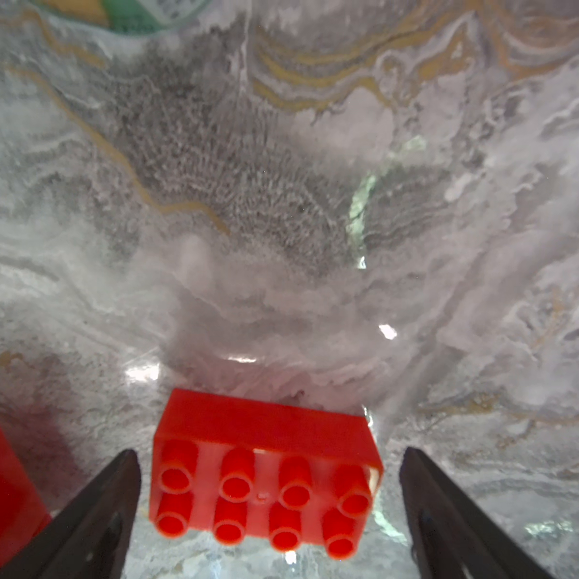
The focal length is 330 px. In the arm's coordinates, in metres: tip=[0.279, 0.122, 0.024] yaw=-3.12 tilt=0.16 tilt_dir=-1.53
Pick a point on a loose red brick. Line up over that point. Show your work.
Loose red brick: at (266, 472)
Where the gripper would land: (269, 469)
Gap right in the image ≈ -0.001 m
Gap up in the image ≈ 0.004 m
Image right, in the arm's axes = (cos(yaw), sin(yaw)) = (cos(-3.12), sin(-3.12)) = (-1.000, -0.022)
Image up, in the arm's axes = (-sin(yaw), cos(yaw)) = (0.022, -1.000)
Move = gap right · image right + gap up · image up = -0.001 · (-1.000, -0.022) + 0.004 · (0.022, -1.000) = (0.001, -0.004) m
Target = tip + move = (0.279, 0.122) + (0.001, -0.004) = (0.280, 0.118) m
Length of the move = √(0.001² + (-0.004)²) = 0.004 m
Already lined up (within 0.02 m)? 0.004 < 0.02, so yes
